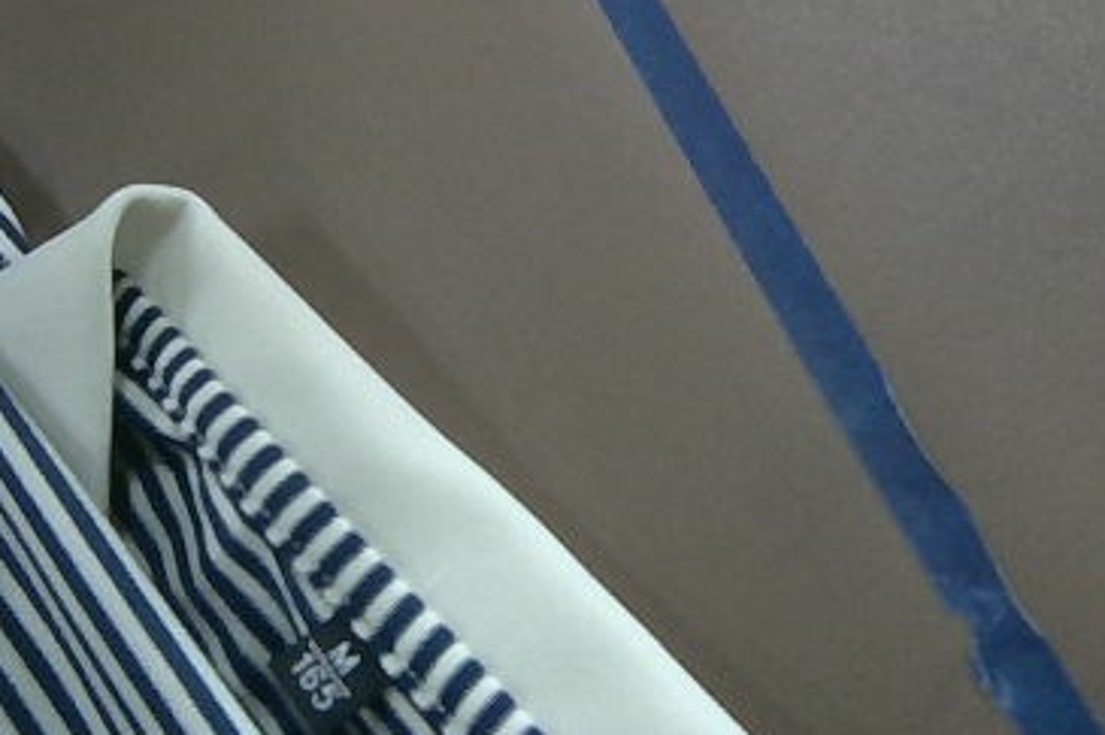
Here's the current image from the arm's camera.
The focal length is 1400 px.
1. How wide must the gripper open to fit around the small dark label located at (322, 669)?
about 1.4 centimetres
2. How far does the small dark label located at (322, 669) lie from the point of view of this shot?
about 21.3 centimetres
